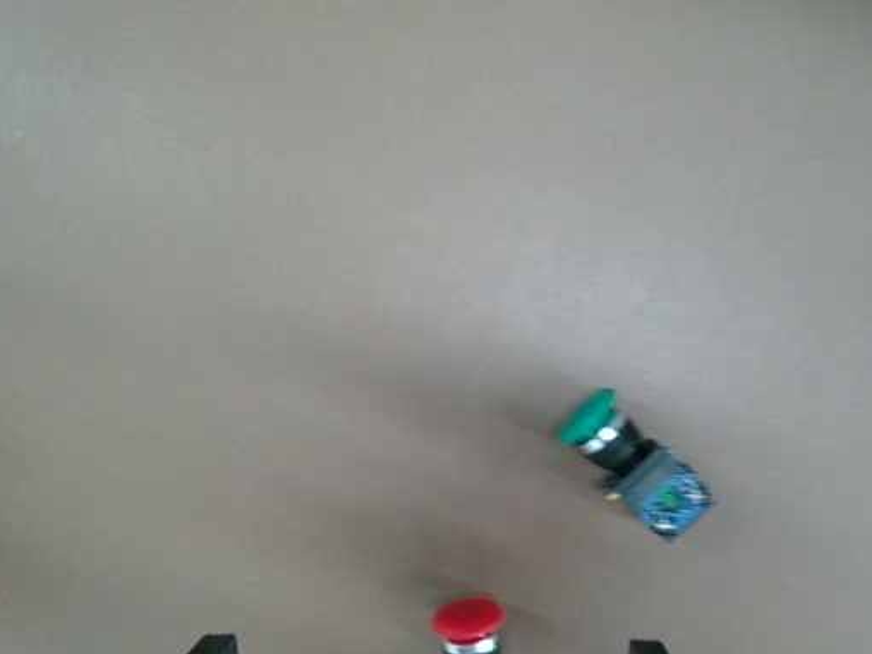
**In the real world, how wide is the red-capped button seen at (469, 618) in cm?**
About 3.7 cm.

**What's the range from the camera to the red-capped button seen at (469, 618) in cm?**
About 35.0 cm.

